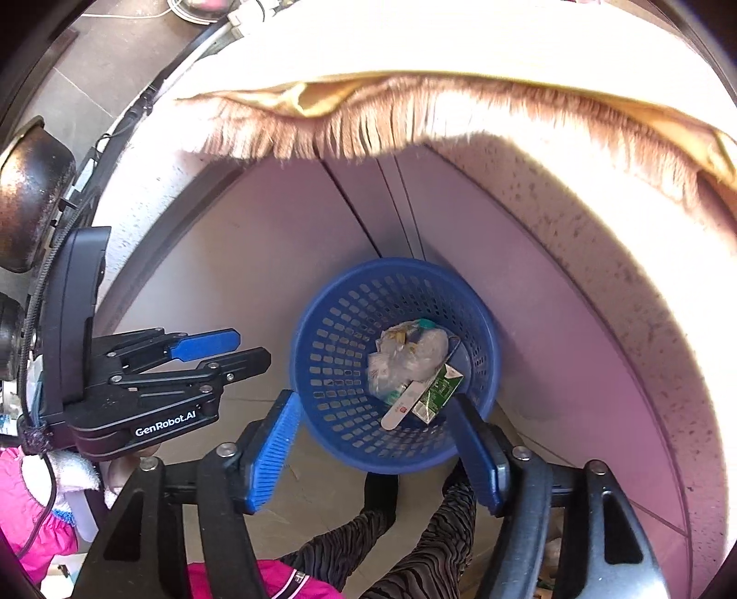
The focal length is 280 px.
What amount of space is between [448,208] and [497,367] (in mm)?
146

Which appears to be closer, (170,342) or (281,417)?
(281,417)

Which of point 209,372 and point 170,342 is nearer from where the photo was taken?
point 209,372

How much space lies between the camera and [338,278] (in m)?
0.333

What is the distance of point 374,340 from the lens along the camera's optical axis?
18.63 inches

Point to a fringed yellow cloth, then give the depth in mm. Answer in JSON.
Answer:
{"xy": [369, 115], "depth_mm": 88}

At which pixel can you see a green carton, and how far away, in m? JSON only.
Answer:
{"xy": [440, 392], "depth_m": 0.404}

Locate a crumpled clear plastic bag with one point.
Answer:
[410,355]

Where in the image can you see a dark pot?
(32, 194)

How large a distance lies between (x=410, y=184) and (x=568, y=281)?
0.182 m

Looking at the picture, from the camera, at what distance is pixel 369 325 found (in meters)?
0.436

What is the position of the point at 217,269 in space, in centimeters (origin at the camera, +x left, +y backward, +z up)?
(16.1, -26.4, 5.2)

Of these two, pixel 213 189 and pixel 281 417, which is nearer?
pixel 281 417

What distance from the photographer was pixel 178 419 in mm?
96

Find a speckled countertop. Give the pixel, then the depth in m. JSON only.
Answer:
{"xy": [599, 217], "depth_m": 0.047}

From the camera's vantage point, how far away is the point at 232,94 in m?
0.108

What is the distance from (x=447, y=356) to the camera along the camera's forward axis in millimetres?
430

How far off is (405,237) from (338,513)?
0.704 metres

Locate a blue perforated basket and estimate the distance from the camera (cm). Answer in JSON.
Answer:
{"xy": [341, 332], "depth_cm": 39.4}

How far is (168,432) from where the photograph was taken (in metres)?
0.093

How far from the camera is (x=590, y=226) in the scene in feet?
0.169

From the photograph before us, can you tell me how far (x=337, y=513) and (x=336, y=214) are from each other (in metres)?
0.733

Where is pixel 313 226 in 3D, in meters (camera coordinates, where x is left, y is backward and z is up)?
(0.063, -0.296, 0.102)
